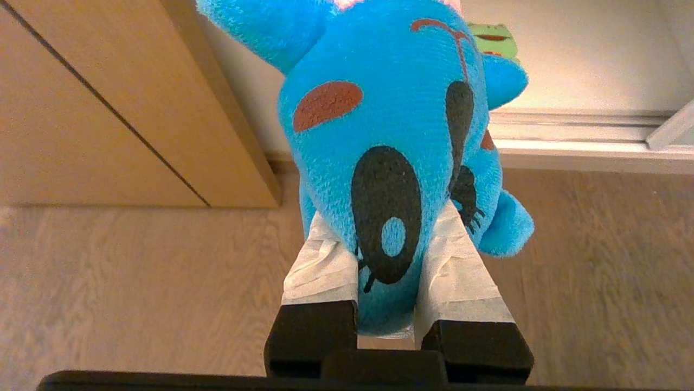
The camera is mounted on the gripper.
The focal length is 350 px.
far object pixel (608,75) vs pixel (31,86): Pixel (608,75)
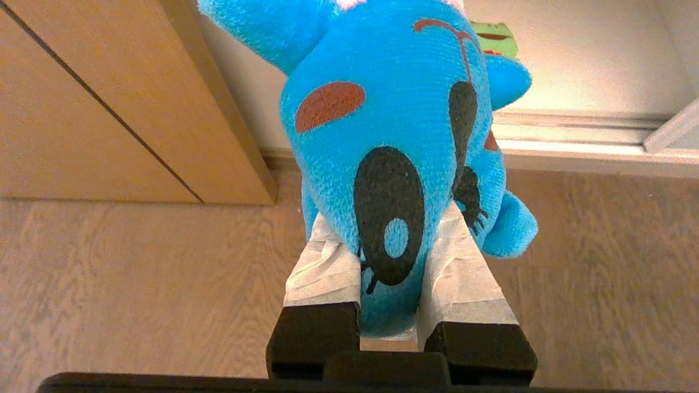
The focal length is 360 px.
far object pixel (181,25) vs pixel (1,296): Pixel (1,296)
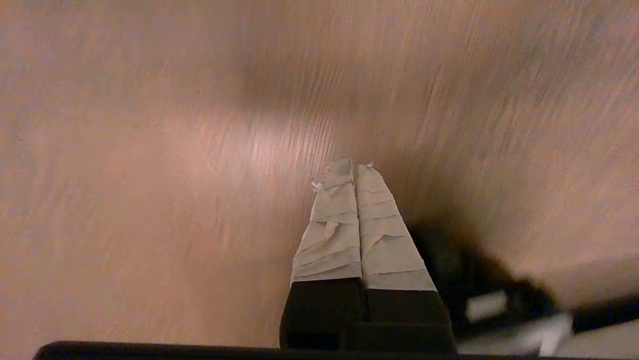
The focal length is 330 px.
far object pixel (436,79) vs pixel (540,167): Pixel (540,167)
